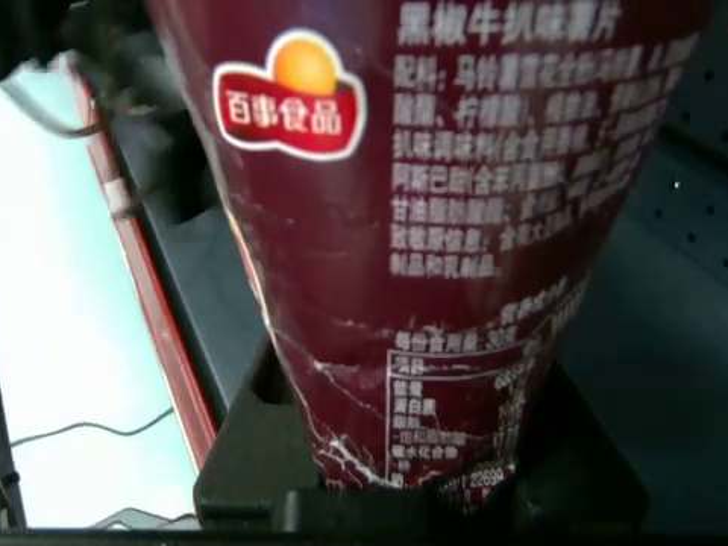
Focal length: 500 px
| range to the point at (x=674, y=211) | 313 mm |
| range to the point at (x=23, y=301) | 1528 mm |
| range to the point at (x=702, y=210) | 300 mm |
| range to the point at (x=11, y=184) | 1875 mm |
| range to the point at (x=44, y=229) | 1703 mm |
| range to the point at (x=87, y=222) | 1703 mm |
